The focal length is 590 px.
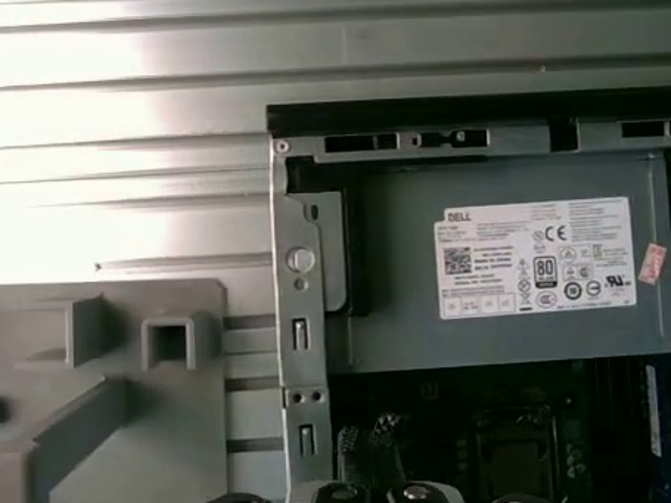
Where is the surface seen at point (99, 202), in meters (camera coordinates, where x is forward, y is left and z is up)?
(0.377, 0.153, 0.032)

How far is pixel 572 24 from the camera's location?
38.0cm

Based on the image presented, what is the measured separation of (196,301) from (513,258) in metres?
0.218

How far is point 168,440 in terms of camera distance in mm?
374

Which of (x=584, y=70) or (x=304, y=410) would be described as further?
(x=584, y=70)

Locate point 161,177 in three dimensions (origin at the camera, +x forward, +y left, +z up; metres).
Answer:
(0.378, 0.113, 0.048)

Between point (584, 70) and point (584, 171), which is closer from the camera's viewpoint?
point (584, 171)

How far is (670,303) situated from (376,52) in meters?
0.237

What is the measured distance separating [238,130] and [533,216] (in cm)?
21.7

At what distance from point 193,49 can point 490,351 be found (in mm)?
273

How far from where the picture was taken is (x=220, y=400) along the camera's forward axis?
375 millimetres

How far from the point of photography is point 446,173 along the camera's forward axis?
224mm

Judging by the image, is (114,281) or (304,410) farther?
(114,281)

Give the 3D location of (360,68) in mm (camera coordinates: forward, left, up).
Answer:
(378, -16, 120)

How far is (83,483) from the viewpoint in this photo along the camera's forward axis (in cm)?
37.2

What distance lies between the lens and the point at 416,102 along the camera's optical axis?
213mm

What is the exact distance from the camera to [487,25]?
0.379m

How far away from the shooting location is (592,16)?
38.0cm

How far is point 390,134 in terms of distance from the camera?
0.214m

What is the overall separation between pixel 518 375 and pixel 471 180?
0.627 feet

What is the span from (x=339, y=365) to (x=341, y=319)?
0.017 meters
